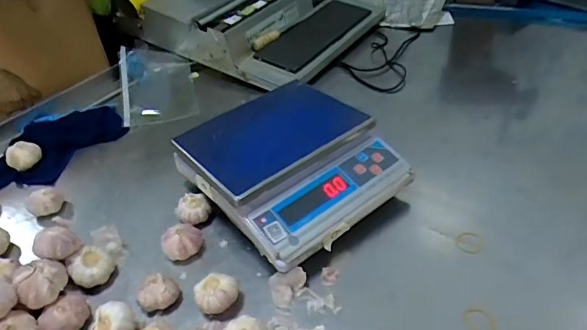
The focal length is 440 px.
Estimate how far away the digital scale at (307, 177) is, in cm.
74.8
